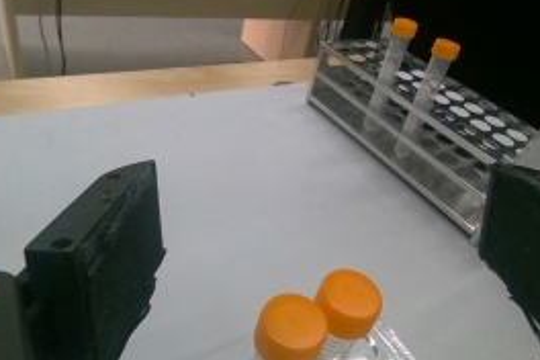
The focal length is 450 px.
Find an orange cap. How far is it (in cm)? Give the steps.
Location: (350, 297)
Edge pixels: (332, 334), (362, 274)
Span in pixels = sqrt((362 - 332)^2 + (334 - 274)^2) = 67 px
Physical span ≈ 2.2 cm
Depth = focal length * physical span / span in pixels = 450 * 2.2 / 67 = 14.8 cm
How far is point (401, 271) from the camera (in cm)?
33.0
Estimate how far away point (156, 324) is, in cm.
25.6
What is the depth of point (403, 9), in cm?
154.3
